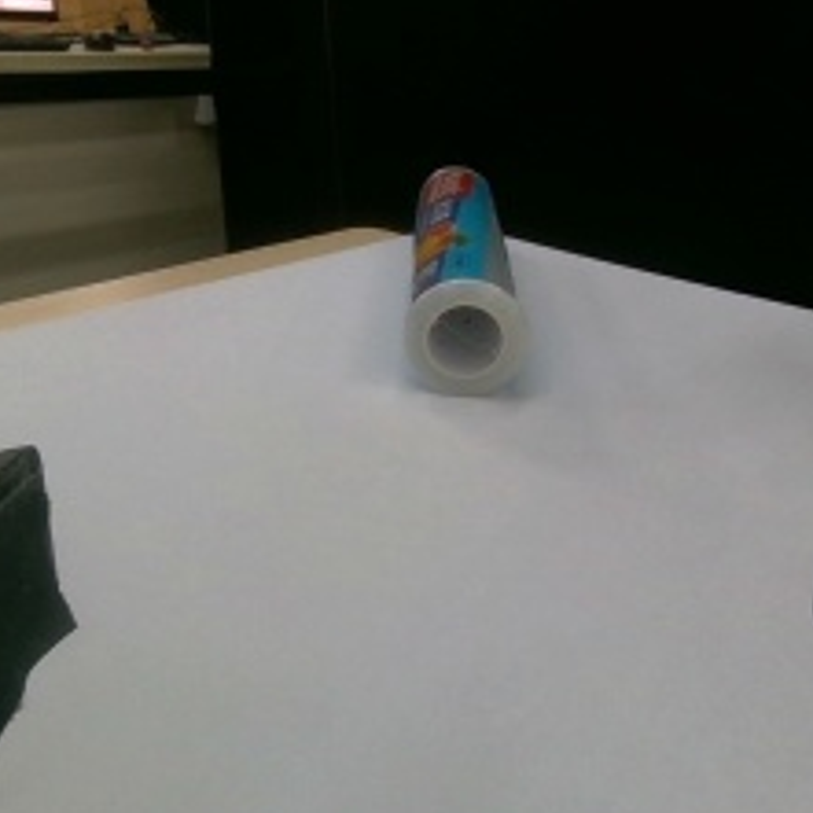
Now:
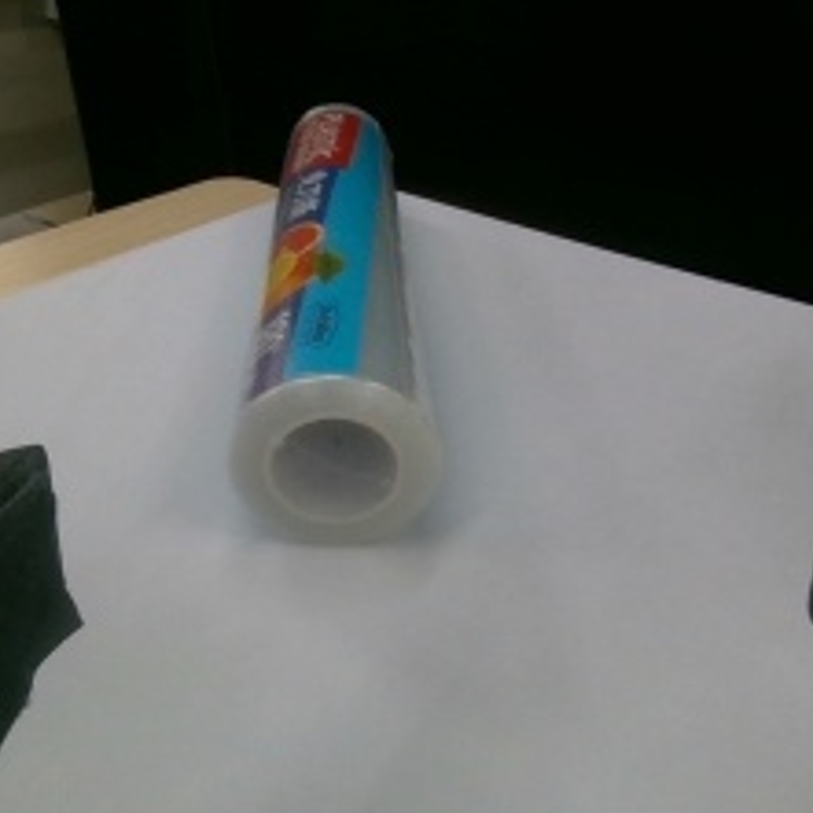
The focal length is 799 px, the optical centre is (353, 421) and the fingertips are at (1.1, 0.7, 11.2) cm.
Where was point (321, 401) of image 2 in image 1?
[459, 295]
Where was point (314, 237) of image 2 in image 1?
[450, 228]
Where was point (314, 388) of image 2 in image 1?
[455, 287]
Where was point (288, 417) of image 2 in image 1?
[440, 304]
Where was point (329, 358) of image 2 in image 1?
[465, 273]
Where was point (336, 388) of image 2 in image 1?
[469, 287]
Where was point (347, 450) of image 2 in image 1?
[473, 328]
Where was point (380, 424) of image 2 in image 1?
[494, 312]
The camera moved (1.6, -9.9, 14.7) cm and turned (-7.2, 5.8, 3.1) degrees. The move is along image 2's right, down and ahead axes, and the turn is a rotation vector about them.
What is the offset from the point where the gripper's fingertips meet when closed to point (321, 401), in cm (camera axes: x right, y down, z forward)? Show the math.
In image 1: (459, 295)
Lens distortion: small
Without the rotation = (459, 295) rotated by (7.2, -5.8, -3.1) degrees = (369, 187)
Disparity in y = 187 - 401 = -214 px
Pixels from centre = 187 - 421 = -234 px
Depth = (focal length × move down - pixels from centre × move ahead) / disparity = (799 × (-9.9) - (-234) × 14.7) / (-214) = (-7910.1 - (-3439.8)) / (-214) = -4470.3 / (-214) = 20.9 cm
Right of the camera = (x - centre x) × depth / focal length = (321 - 353) × 20.9 / 799 = -0.8 cm
Down from the camera = (y - centre y) × depth / focal length = (401 - 421) × 20.9 / 799 = -0.5 cm
Offset = (right, down, depth) - fingertips = (-0.8, -0.5, 20.9) - (1.1, 0.7, 11.2) = (-1.9, -1.2, 9.7) cm
Between the fingers? no
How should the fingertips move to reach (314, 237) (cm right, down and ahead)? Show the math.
In image 1: (450, 228)
Lens distortion: small
Without the rotation = (450, 228) rotated by (7.2, -5.8, -3.1) degrees = (357, 116)
Disparity in y = 116 - 237 = -121 px
Pixels from centre = 116 - 421 = -305 px
Depth = (focal length × move down - pixels from centre × move ahead) / disparity = (799 × (-9.9) - (-305) × 14.7) / (-121) = (-7910.1 - (-4483.5)) / (-121) = -3426.6 / (-121) = 28.3 cm
Right of the camera = (x - centre x) × depth / focal length = (314 - 353) × 28.3 / 799 = -1.4 cm
Down from the camera = (y - centre y) × depth / focal length = (237 - 421) × 28.3 / 799 = -6.5 cm
Offset = (right, down, depth) - fingertips = (-1.4, -6.5, 28.3) - (1.1, 0.7, 11.2) = (-2.5, -7.2, 17.1) cm
Between the fingers? no
